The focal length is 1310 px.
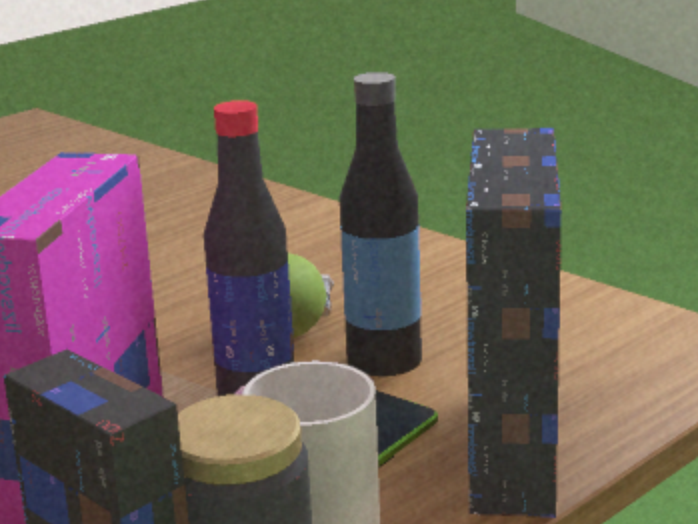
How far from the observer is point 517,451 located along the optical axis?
82.3 centimetres

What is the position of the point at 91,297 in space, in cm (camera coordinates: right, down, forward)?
(-16.3, 2.2, 82.0)

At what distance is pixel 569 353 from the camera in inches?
41.33

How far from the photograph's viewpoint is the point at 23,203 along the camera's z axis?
0.802 meters

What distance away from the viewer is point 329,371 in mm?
800

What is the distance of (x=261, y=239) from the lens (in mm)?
916

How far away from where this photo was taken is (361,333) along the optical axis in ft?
3.332

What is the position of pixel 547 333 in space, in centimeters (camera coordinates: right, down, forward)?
(11.8, 4.2, 79.0)

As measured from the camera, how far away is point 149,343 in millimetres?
921

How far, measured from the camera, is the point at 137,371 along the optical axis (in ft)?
2.960

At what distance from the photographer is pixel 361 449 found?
29.64 inches
